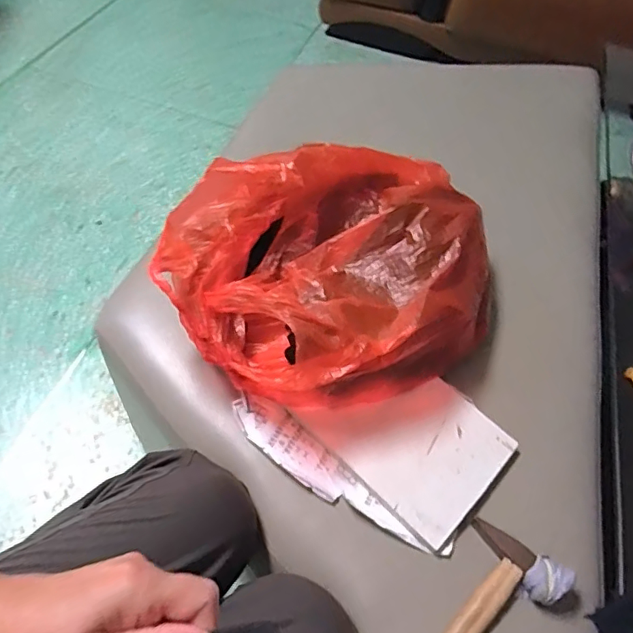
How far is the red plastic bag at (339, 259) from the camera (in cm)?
62.9
